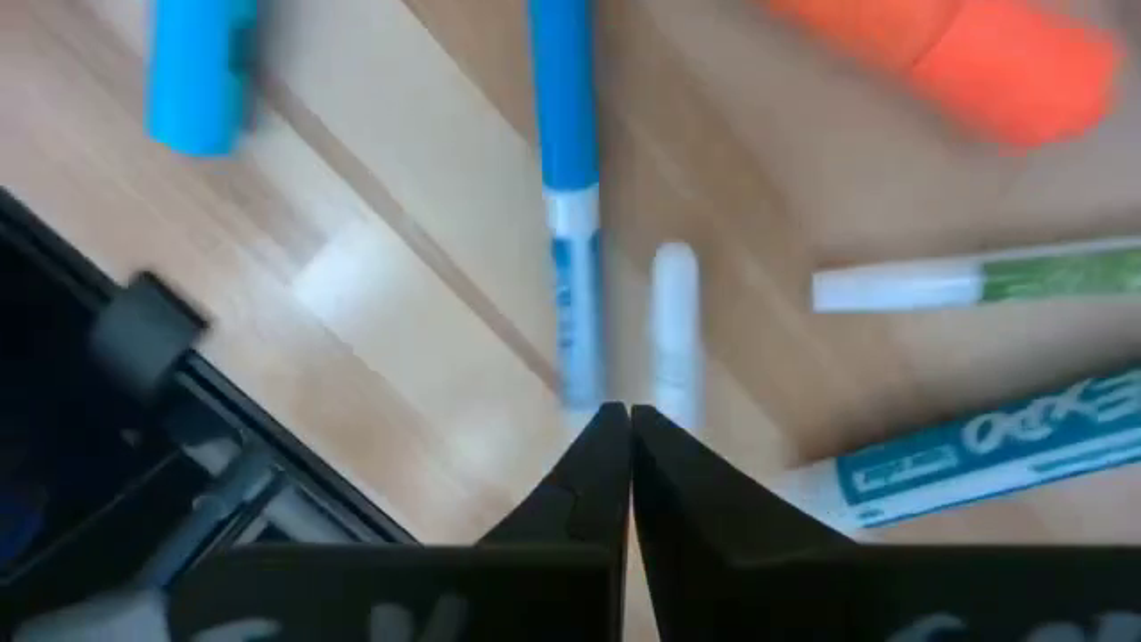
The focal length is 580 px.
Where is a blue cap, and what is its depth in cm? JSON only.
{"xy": [560, 43], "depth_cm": 10.5}
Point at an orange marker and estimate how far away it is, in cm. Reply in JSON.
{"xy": [1017, 68], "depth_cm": 8.4}
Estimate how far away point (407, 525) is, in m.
0.214
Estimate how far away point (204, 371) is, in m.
0.195
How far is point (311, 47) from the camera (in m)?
0.127
